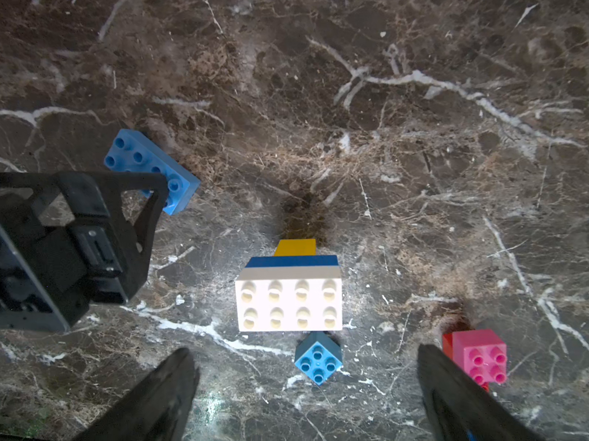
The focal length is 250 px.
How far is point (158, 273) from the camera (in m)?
0.234
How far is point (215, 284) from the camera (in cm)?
23.4
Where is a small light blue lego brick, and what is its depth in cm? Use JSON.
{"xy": [318, 352], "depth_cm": 22.2}
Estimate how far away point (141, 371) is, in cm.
25.9
